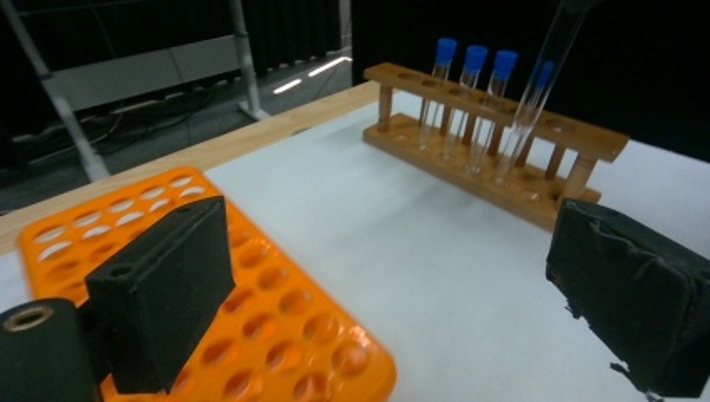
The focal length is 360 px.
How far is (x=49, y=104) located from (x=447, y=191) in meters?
2.047

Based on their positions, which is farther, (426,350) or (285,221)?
(285,221)

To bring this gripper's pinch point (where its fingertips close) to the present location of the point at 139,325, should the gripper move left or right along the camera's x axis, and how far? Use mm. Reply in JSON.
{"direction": "left", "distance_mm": 46}

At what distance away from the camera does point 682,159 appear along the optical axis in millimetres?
399

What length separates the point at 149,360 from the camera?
62 millimetres

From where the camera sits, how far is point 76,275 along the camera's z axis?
0.214 metres

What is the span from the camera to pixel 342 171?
38.4 cm

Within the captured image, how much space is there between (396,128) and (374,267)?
0.660 ft

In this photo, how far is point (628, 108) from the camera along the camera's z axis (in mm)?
870

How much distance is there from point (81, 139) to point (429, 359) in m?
1.650

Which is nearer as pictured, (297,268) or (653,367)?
(653,367)

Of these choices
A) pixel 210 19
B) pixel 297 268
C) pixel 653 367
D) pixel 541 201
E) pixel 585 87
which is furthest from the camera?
pixel 210 19

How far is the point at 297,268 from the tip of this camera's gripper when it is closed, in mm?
119

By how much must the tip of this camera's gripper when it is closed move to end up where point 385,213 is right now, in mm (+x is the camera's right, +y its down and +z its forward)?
(18, 4, 218)

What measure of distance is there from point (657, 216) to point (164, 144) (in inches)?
69.10

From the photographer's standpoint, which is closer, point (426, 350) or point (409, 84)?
point (426, 350)

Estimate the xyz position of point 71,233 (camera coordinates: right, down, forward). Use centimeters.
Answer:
(-19.2, 2.2, 24.3)

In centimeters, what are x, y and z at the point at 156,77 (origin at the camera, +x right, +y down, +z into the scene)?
(-82.8, -51.5, 150.6)

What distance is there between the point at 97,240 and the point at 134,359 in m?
0.222

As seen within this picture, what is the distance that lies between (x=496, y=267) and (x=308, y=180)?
19.5 centimetres

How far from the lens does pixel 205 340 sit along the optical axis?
0.182m

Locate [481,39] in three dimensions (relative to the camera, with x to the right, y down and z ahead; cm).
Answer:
(37.0, -47.5, 106.0)

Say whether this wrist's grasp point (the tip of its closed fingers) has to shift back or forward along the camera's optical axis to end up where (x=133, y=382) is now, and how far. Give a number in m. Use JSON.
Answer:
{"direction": "back", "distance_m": 0.050}

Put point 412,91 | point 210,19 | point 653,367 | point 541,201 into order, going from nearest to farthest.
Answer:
point 653,367 → point 541,201 → point 412,91 → point 210,19

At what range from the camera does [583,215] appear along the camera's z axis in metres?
0.078

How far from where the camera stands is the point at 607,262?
72mm

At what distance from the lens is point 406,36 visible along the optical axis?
1.252m
